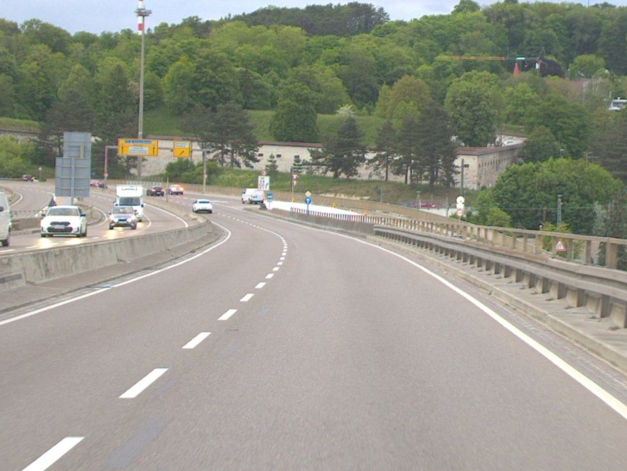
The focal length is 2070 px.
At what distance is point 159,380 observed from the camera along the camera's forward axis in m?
18.0

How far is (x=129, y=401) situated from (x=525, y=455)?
14.4 feet

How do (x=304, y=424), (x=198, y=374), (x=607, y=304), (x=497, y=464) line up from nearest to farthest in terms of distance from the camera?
(x=497, y=464) < (x=304, y=424) < (x=198, y=374) < (x=607, y=304)

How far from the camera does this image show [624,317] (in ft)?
81.7

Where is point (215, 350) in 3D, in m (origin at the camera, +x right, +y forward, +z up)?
(-1.01, 21.41, -1.18)

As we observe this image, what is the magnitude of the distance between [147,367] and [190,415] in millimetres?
4602

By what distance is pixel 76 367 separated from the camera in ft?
63.5

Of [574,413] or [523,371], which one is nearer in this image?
[574,413]

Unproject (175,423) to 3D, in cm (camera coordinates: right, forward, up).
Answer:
(-96, 1443, -130)

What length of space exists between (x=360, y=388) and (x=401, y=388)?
1.15 ft

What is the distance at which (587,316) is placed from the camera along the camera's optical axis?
25667mm

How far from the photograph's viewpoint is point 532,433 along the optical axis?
546 inches

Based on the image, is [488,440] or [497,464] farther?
[488,440]

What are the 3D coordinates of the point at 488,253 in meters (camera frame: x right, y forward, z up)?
(4.29, 50.60, -0.45)

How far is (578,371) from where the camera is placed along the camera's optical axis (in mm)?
19010

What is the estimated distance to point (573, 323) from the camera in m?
25.3

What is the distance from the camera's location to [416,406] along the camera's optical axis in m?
15.7

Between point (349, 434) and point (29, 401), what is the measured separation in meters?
3.38

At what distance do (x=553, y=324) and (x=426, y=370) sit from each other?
785cm

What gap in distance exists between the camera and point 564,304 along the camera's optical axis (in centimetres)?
2900

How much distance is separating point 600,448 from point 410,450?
1270 millimetres

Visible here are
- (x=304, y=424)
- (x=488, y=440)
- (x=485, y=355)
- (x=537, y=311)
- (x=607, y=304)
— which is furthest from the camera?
(x=537, y=311)

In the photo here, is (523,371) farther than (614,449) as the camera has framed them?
Yes
